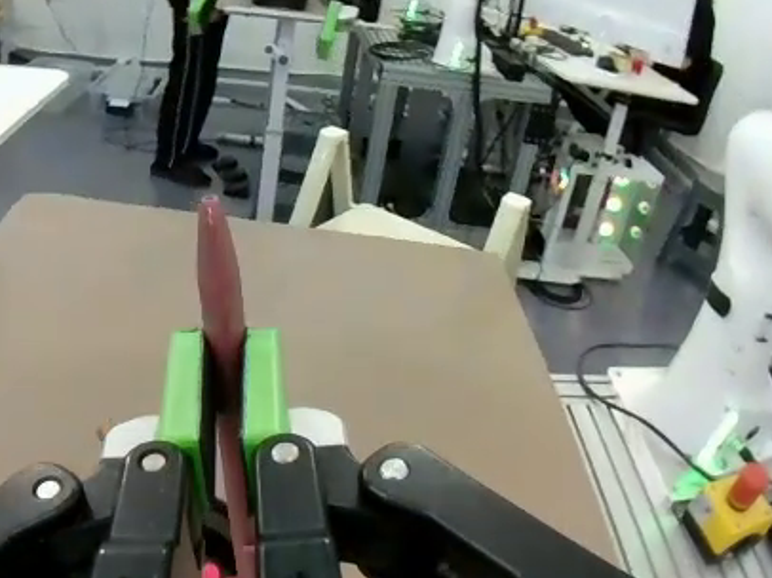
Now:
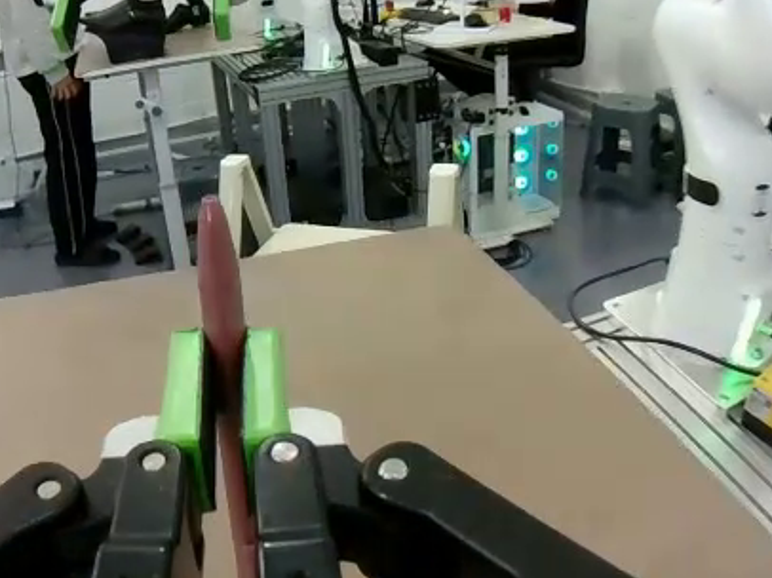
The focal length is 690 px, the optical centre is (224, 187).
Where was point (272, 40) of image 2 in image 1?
[413, 22]
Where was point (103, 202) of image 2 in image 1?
[211, 127]
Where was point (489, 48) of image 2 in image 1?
[613, 94]
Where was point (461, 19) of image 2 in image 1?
[594, 58]
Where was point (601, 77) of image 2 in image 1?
[714, 154]
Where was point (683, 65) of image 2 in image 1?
[739, 180]
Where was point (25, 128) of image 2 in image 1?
[159, 36]
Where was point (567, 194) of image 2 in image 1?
[644, 256]
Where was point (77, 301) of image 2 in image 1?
[155, 220]
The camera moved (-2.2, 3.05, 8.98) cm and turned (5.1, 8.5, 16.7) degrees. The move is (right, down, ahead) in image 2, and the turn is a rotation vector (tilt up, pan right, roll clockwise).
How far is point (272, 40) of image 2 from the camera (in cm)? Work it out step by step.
Same point in image 1: (413, 22)
Lens distortion: too large to triangulate
Depth by eye ≈ 278.1 cm
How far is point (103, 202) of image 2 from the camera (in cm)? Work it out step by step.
Same point in image 1: (211, 127)
Lens distortion: small
With the camera's turn undone = (211, 127) rotated by (-5.1, -8.5, -16.7) degrees = (101, 209)
Parallax in y = 209 − 202 = 7 px, too small to triangulate
Depth by eye ≈ 335.5 cm
